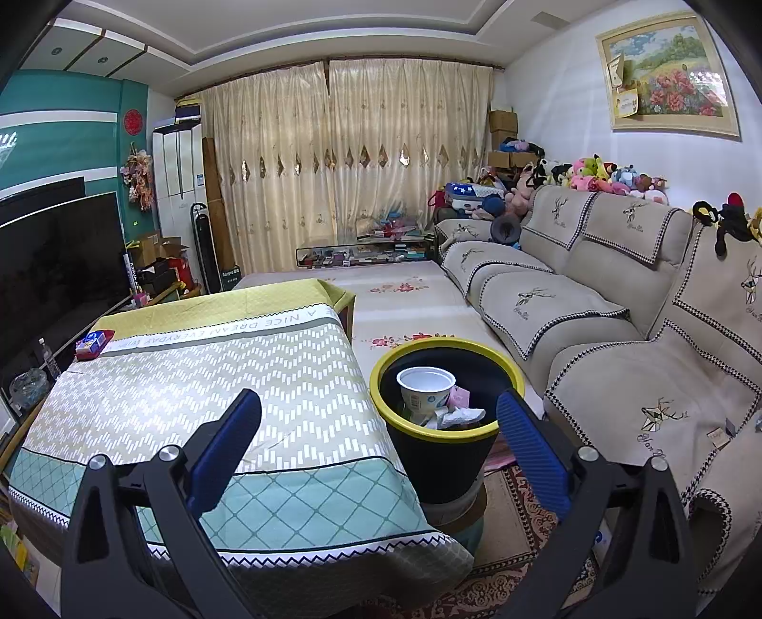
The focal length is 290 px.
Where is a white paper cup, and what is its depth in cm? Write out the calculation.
Pixel: (424, 385)
Edge pixels: (402, 397), (455, 380)
Apparent size = sqrt((455 - 402)^2 + (397 - 380)^2) = 56 px
Physical size: about 9.1 cm
Depth = focal length * physical size / apparent size = 290 * 9.1 / 56 = 47.1 cm
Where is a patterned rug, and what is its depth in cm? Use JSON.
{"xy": [517, 527], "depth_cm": 68.6}
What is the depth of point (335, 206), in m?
2.972
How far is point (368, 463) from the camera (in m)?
0.253
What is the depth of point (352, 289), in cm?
217.9
